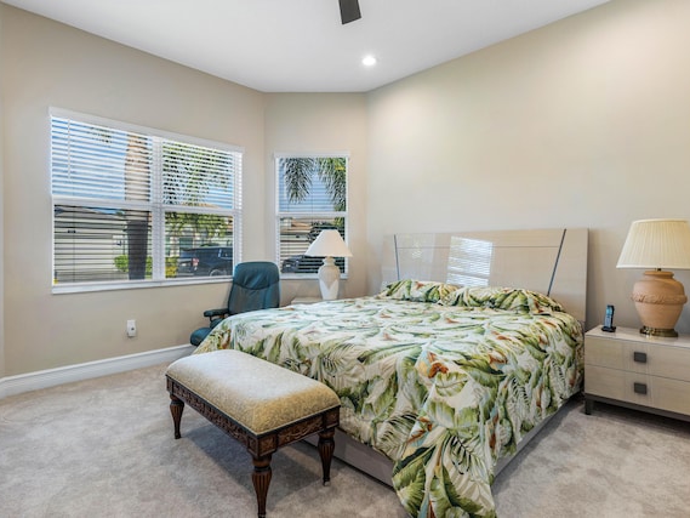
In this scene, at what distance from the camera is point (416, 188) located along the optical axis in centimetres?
413

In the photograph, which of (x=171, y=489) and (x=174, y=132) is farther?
(x=174, y=132)

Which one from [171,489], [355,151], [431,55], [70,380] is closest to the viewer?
[171,489]

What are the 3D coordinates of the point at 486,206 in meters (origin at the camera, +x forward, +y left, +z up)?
(3.62, -1.35, 0.50)

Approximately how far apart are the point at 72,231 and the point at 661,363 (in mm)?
4420

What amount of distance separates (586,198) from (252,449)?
3.06 m

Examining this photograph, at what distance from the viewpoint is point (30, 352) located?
2916mm

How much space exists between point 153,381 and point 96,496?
5.15 ft

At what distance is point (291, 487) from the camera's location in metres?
1.75

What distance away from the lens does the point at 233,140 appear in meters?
4.23

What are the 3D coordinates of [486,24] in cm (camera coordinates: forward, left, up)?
(322, -120, 199)

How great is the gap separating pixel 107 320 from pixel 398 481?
3013mm

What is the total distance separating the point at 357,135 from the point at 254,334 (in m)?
3.04

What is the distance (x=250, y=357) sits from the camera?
7.07ft

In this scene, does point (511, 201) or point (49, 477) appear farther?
point (511, 201)

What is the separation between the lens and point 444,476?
1.38 metres

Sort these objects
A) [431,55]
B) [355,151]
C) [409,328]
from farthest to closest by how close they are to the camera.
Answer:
[355,151] → [431,55] → [409,328]

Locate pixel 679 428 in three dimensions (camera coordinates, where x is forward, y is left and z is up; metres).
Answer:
(2.38, -2.06, -1.05)

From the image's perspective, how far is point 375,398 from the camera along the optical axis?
1703 mm

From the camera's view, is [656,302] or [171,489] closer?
[171,489]

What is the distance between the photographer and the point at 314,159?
4530 mm

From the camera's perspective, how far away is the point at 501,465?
1.80 m

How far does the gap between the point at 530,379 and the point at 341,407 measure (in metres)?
1.01
